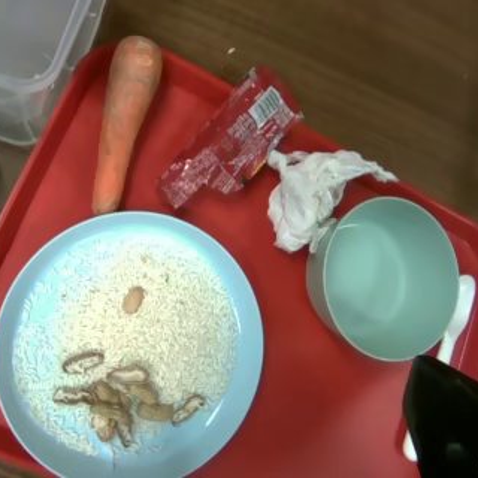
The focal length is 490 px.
Prompt: Sweeping across the picture rightward, which of the carrot or the white tissue gets touched last?
Response: the white tissue

Prompt: If the carrot were nudged slightly rightward in the image, would it get farther sideways from the white tissue?
Response: no

Prompt: Is the right half of the image free of the part of the red serving tray at pixel x=324, y=426?
Response: no

